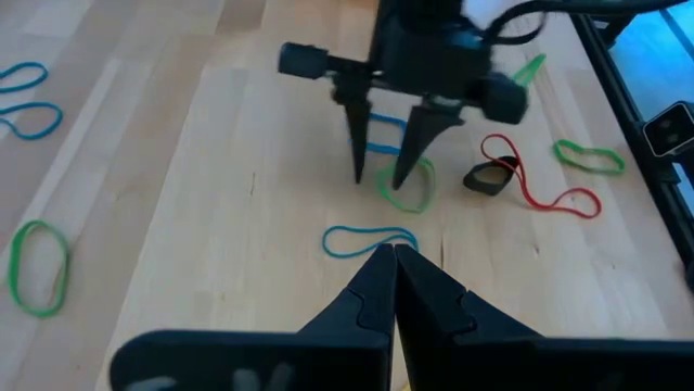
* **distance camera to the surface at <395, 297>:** 7.8 centimetres
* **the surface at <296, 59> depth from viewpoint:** 23.6 centimetres
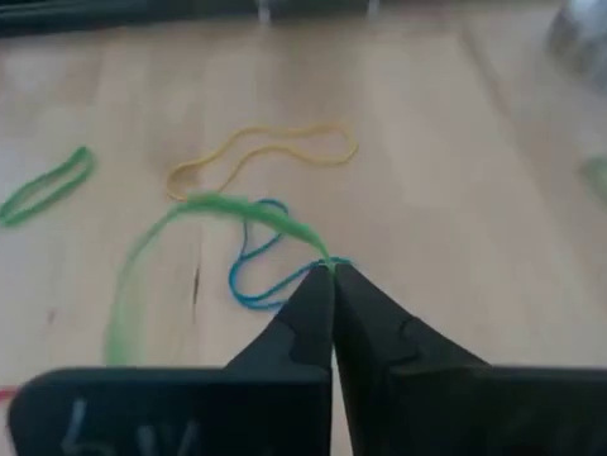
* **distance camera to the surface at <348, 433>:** 21.2 centimetres
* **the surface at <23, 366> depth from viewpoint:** 22.9 centimetres
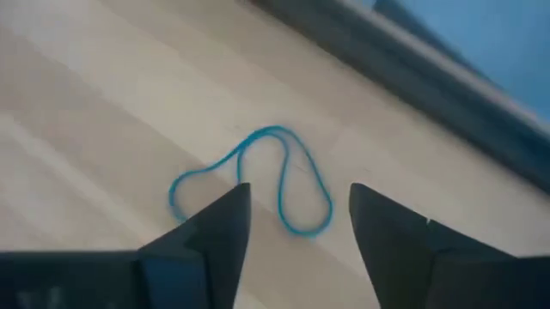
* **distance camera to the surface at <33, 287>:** 3.6 centimetres
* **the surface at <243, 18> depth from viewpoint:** 17.5 centimetres
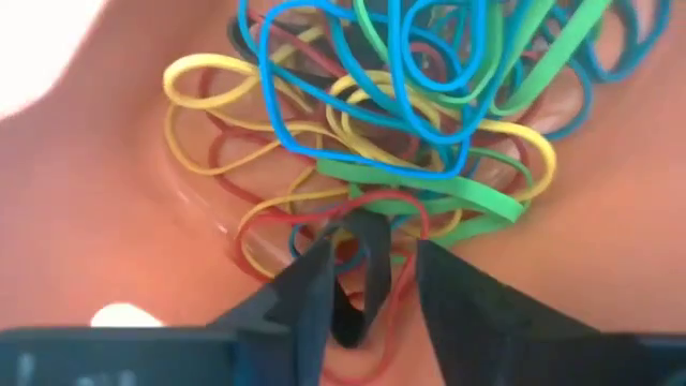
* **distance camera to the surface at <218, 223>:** 14.0 centimetres
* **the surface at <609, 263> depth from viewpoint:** 9.5 centimetres
